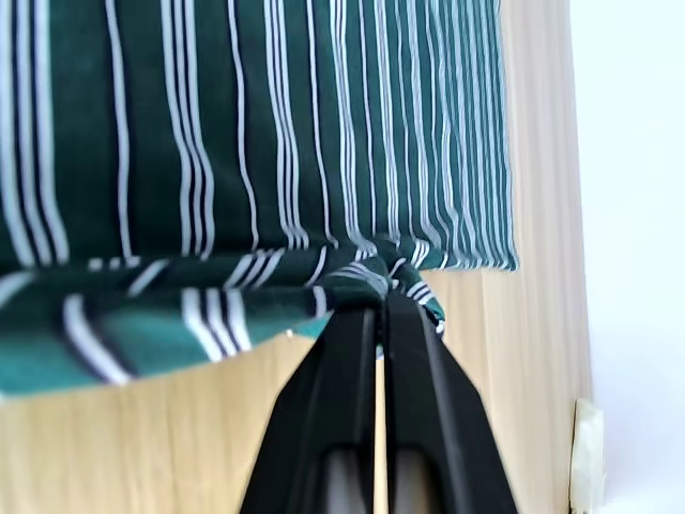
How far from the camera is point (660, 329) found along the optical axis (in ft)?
1.94

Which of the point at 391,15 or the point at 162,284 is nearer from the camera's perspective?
the point at 162,284

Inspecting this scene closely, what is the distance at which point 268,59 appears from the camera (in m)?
0.14

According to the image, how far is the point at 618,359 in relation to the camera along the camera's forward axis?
627 millimetres

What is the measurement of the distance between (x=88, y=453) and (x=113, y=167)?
93mm

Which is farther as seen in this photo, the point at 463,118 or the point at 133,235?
the point at 463,118

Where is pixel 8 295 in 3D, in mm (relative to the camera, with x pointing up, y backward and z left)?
(-6, -82, 87)

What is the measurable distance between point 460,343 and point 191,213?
23.0cm

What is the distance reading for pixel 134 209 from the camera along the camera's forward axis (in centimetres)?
10.7

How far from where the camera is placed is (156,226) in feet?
0.36

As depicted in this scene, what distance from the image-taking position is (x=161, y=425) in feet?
0.38

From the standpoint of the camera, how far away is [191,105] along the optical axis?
11.9 cm

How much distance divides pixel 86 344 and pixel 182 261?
0.04 meters

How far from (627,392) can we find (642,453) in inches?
4.53

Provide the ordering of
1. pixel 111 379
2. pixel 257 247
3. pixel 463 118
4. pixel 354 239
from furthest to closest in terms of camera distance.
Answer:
pixel 463 118
pixel 354 239
pixel 257 247
pixel 111 379

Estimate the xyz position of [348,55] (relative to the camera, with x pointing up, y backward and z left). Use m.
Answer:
(0.120, -0.180, 0.000)

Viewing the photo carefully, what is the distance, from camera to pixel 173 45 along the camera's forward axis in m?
0.11

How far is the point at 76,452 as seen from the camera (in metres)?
0.10

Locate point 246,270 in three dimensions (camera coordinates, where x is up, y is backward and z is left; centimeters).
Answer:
(0.1, -12.0, 3.8)

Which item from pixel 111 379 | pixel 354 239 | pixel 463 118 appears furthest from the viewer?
pixel 463 118

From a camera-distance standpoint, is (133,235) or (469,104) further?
(469,104)

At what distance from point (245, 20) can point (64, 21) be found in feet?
0.21

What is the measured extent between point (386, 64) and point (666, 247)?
67.7cm
